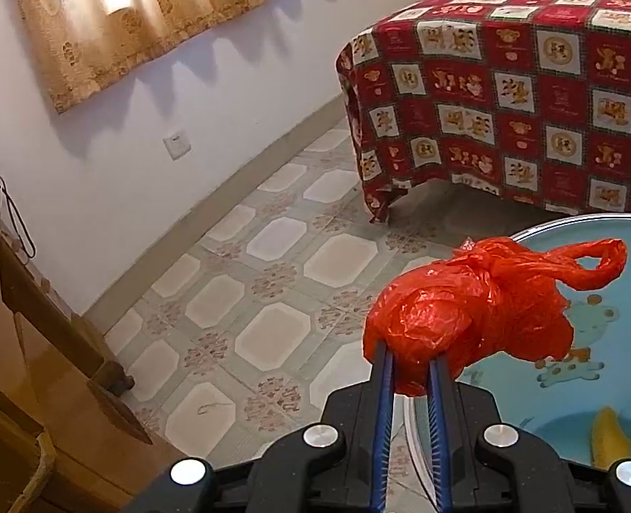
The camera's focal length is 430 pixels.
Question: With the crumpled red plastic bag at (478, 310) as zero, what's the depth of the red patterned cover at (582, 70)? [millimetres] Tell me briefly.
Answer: Around 458 mm deeper.

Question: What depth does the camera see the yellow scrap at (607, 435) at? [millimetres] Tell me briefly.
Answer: 296 mm or so.

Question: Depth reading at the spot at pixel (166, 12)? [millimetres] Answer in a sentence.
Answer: Its depth is about 1252 mm.

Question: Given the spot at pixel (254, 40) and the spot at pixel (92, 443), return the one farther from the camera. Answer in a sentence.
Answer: The spot at pixel (254, 40) lies farther out.

